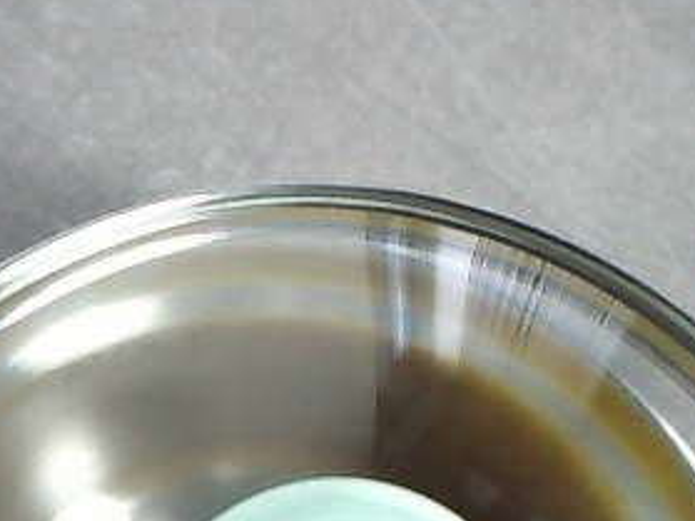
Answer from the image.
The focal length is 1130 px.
Say which is nearer to the lens: the spot at pixel x=23, y=215 or the spot at pixel x=115, y=305.
the spot at pixel x=115, y=305
The spot at pixel x=148, y=150 to the spot at pixel x=115, y=305, how far, in cm?
19.0 cm
Camera distance of the spot at pixel x=148, y=150, in cm?
35.3 cm
So how far away from us is the spot at pixel x=90, y=33 in this picture, in cm?
36.7 cm
Is the gap between the camera and the spot at pixel x=245, y=442 smaller than 37 cm?
yes
Find out if the spot at pixel x=36, y=93 is farther than 70 cm from the camera
no
How far away from the viewer does the spot at pixel x=252, y=43 sit, in cm?
37.3 cm
